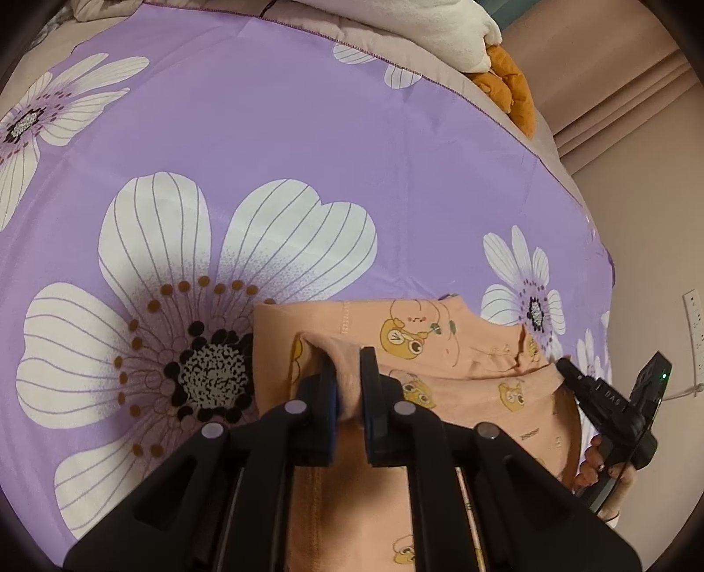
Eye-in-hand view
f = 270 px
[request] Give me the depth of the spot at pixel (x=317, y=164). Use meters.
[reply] About 0.179 meters.
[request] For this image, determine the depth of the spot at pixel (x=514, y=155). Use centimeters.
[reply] Depth: 32.8 centimeters.
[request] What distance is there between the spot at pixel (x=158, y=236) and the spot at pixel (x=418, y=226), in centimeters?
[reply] Approximately 18.3 centimeters.
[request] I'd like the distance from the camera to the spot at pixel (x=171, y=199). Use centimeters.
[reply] About 11.9 centimeters from the camera.
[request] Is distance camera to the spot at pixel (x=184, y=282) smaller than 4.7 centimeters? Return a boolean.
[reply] false
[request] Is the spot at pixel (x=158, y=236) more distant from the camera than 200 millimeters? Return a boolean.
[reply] false
